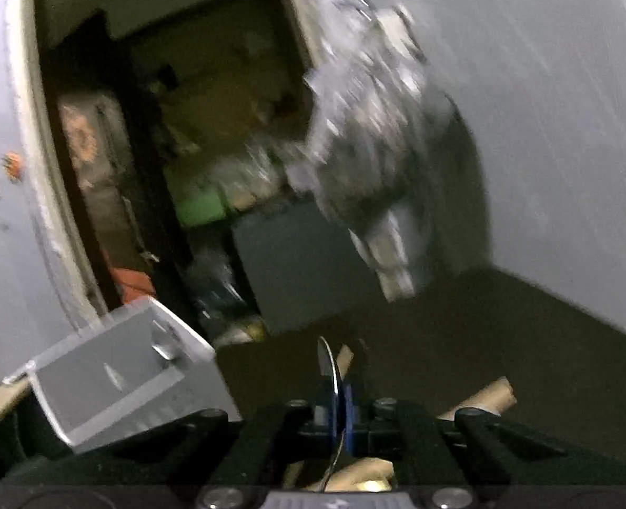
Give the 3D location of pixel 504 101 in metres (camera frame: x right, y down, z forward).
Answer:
(0.236, -0.200, 0.424)

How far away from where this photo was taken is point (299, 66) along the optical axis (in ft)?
6.232

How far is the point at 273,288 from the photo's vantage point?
1244 millimetres

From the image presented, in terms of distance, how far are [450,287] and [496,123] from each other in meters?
0.260

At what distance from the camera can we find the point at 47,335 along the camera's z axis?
0.825 meters

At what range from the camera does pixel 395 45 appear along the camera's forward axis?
1.927 ft

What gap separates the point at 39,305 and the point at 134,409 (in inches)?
33.44

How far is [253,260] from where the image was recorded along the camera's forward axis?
4.005 ft

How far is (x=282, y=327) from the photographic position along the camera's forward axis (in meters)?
1.273

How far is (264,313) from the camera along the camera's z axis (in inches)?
49.66

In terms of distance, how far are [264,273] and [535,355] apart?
97.4cm

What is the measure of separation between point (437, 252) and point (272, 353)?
0.432 m

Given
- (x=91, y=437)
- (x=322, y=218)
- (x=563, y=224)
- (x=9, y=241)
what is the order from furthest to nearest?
1. (x=322, y=218)
2. (x=9, y=241)
3. (x=563, y=224)
4. (x=91, y=437)

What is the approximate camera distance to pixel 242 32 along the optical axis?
188.1cm

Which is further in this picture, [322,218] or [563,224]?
[322,218]

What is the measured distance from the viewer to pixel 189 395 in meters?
0.228

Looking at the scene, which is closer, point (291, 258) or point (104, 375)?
point (104, 375)

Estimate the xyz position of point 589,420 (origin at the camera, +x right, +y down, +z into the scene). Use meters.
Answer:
(0.211, 0.123, 0.223)

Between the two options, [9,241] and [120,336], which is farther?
[9,241]

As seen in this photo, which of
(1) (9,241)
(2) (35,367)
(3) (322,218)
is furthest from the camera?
(3) (322,218)

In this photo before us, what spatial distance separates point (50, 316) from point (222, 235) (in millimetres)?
1215

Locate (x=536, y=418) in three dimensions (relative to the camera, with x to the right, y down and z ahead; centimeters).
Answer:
(17.7, 12.7, 25.2)

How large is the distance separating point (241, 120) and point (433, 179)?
59.16 inches
